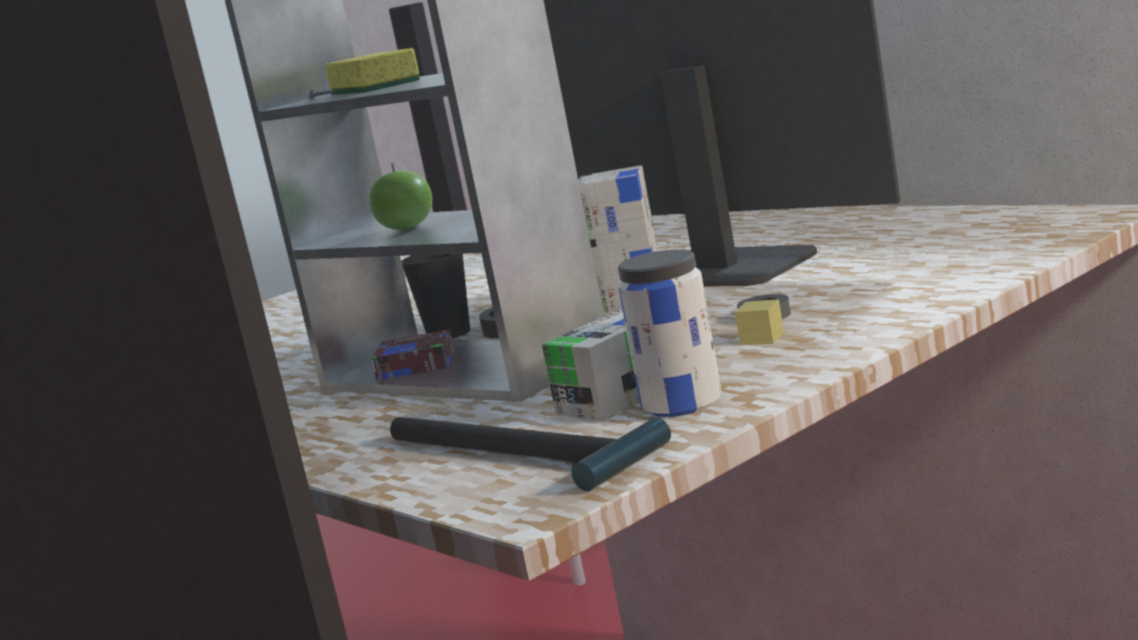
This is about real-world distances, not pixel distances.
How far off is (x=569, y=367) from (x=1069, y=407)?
36.64 inches

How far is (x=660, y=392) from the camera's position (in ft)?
4.359

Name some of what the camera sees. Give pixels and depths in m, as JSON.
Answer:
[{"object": "sponge", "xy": [372, 72], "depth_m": 1.551}, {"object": "cup", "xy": [439, 292], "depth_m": 1.791}]

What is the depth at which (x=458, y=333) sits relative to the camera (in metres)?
1.816

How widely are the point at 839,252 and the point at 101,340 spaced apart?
1.067 metres

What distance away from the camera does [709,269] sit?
6.135 feet

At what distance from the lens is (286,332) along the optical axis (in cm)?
205.5

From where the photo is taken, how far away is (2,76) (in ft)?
3.583

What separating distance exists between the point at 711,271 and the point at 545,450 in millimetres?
648

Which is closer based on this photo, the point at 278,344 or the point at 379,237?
the point at 379,237

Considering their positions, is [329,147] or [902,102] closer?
[329,147]

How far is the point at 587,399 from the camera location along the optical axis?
137.2 cm

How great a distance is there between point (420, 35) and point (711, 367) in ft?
9.638

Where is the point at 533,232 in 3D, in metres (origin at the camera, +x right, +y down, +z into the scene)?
(-0.038, -0.095, 1.497)

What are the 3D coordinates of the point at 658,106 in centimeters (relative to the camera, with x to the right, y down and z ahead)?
(12.2, -29.1, 188.0)

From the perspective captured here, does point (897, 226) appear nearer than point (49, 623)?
No

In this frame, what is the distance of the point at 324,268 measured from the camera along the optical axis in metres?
1.674

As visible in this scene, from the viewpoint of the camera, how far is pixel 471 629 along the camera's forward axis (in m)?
3.132
